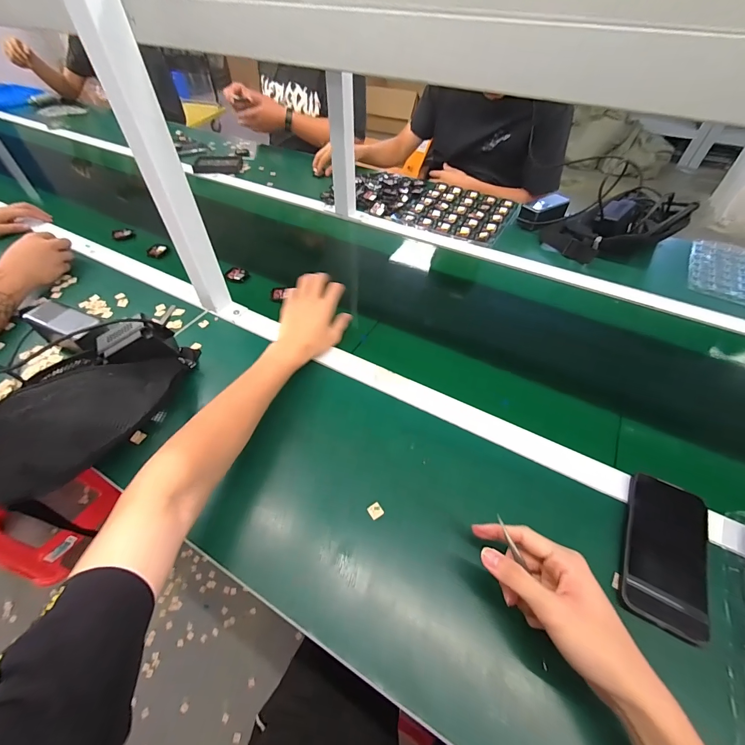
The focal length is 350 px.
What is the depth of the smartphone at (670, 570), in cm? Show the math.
Opposite edges: (664, 481), (664, 630)
Actual span across the view ≈ 16.3 cm
Span in the image = 630 − 481 = 149 px
Depth = focal length × actual span / span in the image = 350 × 16.3 / 149 = 38.3 cm
